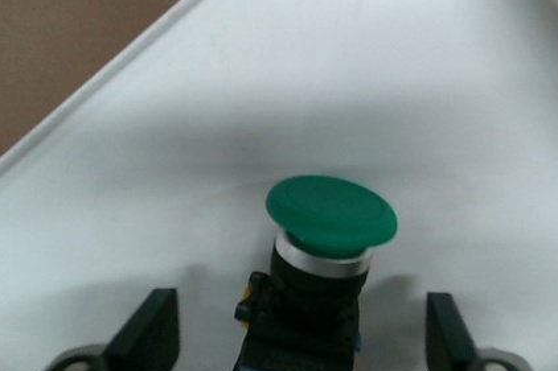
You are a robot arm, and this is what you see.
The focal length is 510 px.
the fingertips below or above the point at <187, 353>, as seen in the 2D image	above
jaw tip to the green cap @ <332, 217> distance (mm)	32
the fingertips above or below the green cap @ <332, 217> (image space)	below
